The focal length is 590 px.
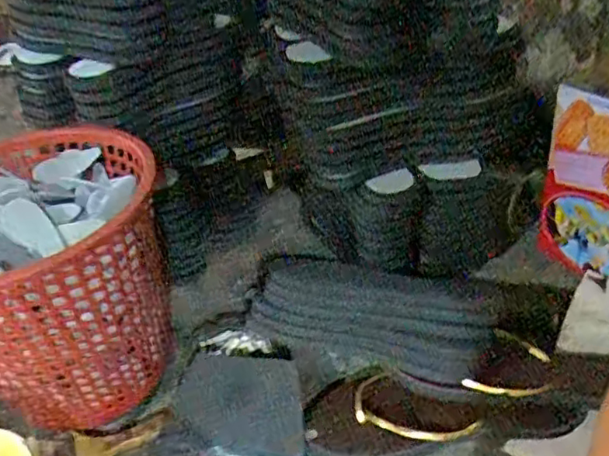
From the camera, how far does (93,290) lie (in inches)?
20.25

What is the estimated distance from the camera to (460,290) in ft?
2.468

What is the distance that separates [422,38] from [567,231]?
1.027 feet

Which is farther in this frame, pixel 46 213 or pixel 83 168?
pixel 83 168

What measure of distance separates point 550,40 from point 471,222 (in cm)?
22.4

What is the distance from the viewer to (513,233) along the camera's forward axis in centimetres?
74.2

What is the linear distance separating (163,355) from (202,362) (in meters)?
0.042

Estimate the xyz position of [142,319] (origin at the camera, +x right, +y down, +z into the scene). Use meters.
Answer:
(-0.162, 0.091, 0.592)

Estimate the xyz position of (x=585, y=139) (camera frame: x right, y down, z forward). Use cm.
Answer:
(30.7, -9.6, 64.4)

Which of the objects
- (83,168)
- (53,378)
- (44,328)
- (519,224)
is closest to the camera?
(44,328)

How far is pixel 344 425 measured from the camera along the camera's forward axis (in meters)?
0.582

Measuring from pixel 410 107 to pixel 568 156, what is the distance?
0.193m

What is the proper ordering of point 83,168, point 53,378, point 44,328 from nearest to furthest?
point 44,328 < point 53,378 < point 83,168

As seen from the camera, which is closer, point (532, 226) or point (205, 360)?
point (205, 360)

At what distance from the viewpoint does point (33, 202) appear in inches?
20.22

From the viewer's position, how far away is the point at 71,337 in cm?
52.4

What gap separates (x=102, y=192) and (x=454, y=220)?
41.2 centimetres

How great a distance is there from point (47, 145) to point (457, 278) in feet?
1.668

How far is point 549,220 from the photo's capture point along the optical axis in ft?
2.424

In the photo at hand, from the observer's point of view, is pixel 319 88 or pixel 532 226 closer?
pixel 319 88

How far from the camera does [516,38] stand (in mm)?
629

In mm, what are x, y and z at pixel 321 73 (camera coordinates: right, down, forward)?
(17, -153, 583)

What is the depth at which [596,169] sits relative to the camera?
2.118ft
